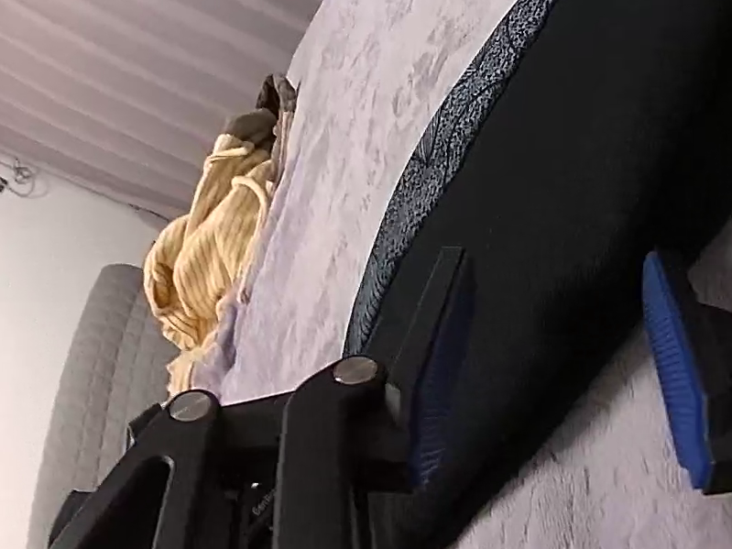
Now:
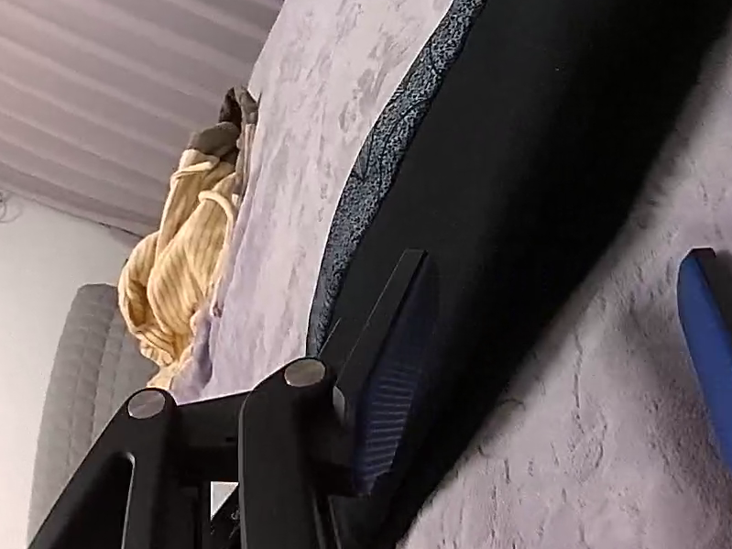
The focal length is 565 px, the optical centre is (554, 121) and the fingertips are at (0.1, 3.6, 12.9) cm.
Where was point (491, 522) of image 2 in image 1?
[565, 534]
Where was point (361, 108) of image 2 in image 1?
[418, 92]
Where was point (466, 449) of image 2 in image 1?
[536, 454]
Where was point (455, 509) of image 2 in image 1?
[519, 519]
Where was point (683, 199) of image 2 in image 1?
out of view
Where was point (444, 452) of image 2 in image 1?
[515, 455]
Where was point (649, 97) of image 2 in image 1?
out of view
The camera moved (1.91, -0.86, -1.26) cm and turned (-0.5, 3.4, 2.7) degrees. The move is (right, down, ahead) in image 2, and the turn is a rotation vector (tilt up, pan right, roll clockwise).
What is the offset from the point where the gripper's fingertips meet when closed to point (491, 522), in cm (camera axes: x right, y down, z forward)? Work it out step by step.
Match in image 1: (565, 534)
Lens distortion: too large to triangulate
Depth ≈ 13.5 cm
Right of the camera ≈ -1.9 cm
Down from the camera ≈ 11.8 cm
From the fingertips = (right, down, depth) - fingertips = (-1.9, 11.8, 13.5) - (0.1, 3.6, 12.9) = (-2.0, 8.2, 0.6) cm
Between the fingers? no
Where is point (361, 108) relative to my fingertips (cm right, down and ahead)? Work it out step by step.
Match in image 1: (418, 92)
Lens distortion: too large to triangulate
Depth ≈ 35.9 cm
Right of the camera ≈ -12.8 cm
Down from the camera ≈ -0.8 cm
From the fingertips = (right, down, depth) - fingertips = (-12.8, -0.8, 35.9) - (0.1, 3.6, 12.9) = (-12.9, -4.4, 23.0) cm
Between the fingers? no
